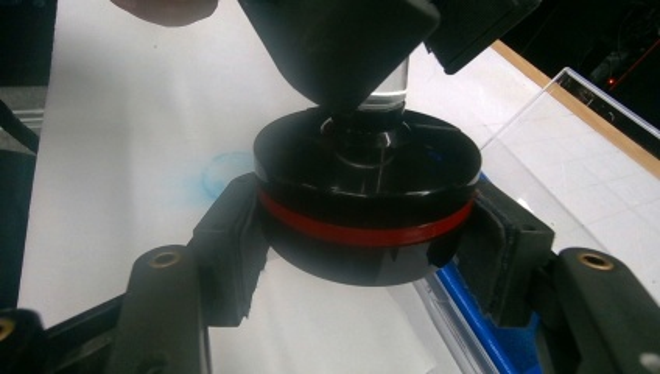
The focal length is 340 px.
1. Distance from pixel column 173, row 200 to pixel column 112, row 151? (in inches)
Around 2.1 inches.
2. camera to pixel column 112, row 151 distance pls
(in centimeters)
About 20.3 centimeters from the camera.
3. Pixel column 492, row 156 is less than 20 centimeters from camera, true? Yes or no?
No
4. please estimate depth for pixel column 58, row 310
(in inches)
I'd estimate 5.5 inches.
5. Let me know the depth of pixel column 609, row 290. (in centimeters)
5.9 centimeters, roughly.
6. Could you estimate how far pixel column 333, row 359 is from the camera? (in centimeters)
It's roughly 15.2 centimeters from the lens.
